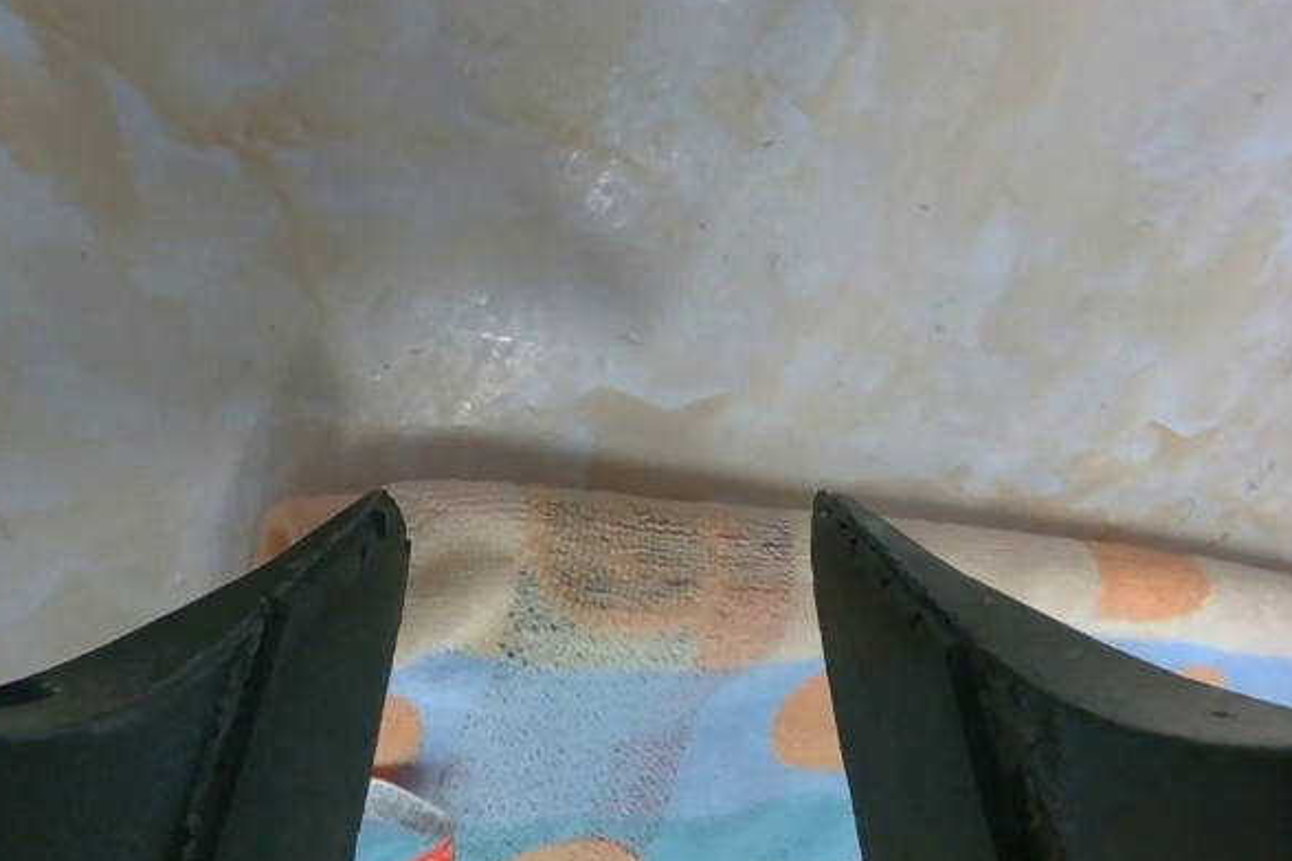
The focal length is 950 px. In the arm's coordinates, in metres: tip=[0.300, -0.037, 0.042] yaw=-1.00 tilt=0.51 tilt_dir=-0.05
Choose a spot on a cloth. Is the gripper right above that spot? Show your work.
Cloth: pixel (614, 730)
Spot straight below the gripper: (552, 425)
Error right in the image ≈ 0.011 m
Error up in the image ≈ -0.075 m
Image right, in the arm's axes = (cos(yaw), sin(yaw)) = (cos(-1.00), sin(-1.00)) = (0.540, -0.841)
Image up, in the arm's axes = (-sin(yaw), cos(yaw)) = (0.841, 0.540)
Move = error right × image right + error up × image up = 0.011 × (0.540, -0.841) + (-0.075) × (0.841, 0.540) = (-0.057, -0.050) m
New position = tip + move = (0.300, -0.037) + (-0.057, -0.050) = (0.243, -0.087) m
Length of the move = √((-0.057)² + (-0.050)²) = 0.076 m
Lined up (within 0.02 m)? 0.076 ≥ 0.02, so no
